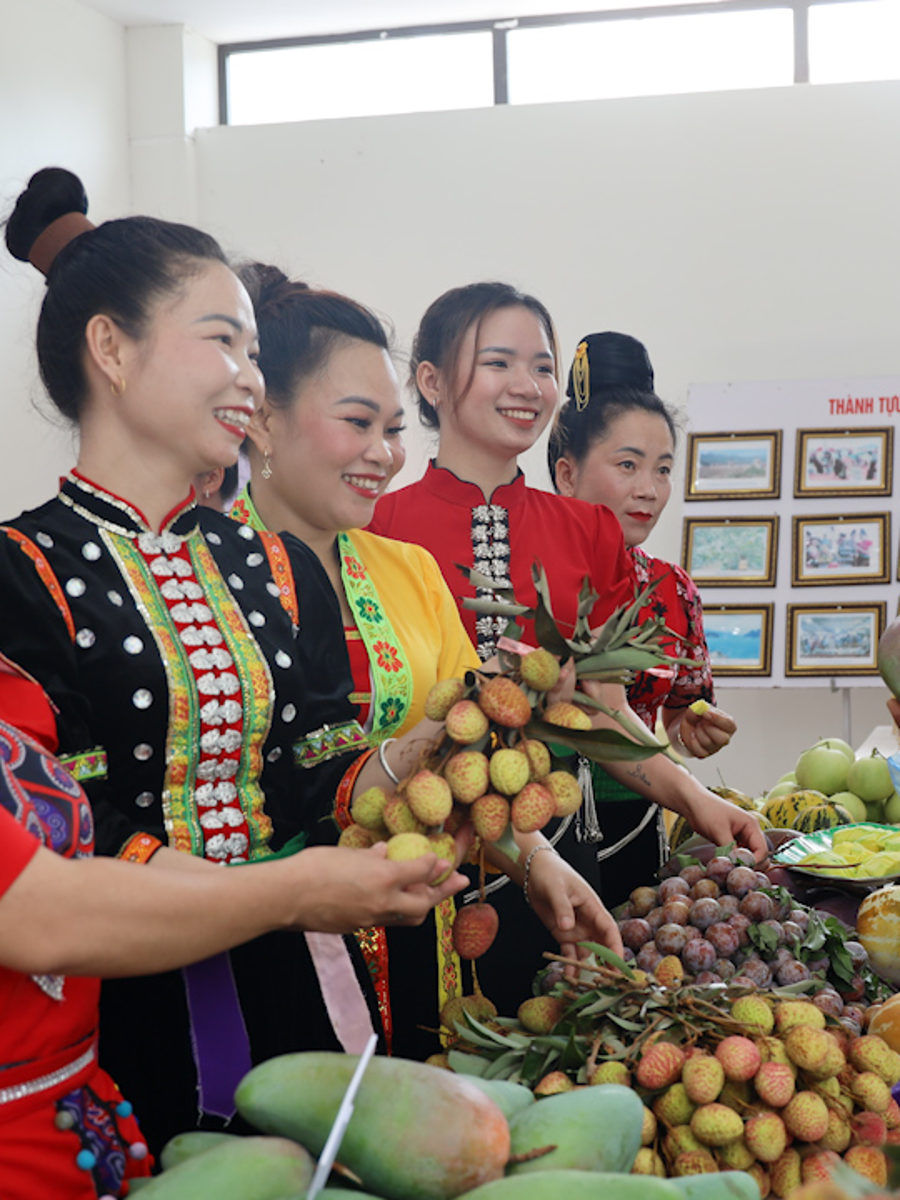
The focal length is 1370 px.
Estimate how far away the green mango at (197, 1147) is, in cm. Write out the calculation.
Opposite edges: (160, 1169), (233, 1134)
True span ≈ 5.9 cm
Span in the image = √((233 - 160)² + (1169 - 1134)²) = 81 px
Depth = focal length · true span / span in the image = 1370 · 5.9 / 81 = 99.8 cm
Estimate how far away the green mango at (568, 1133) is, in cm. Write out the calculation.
Opposite edges: (509, 1128), (642, 1128)
True span ≈ 10.5 cm
Span in the image = 642 - 509 = 133 px
Depth = focal length · true span / span in the image = 1370 · 10.5 / 133 = 108.2 cm
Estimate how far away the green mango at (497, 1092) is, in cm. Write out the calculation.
Opposite edges: (460, 1073), (512, 1119)
True span ≈ 5.8 cm
Span in the image = √((512 - 460)² + (1119 - 1073)²) = 69 px
Depth = focal length · true span / span in the image = 1370 · 5.8 / 69 = 115.2 cm
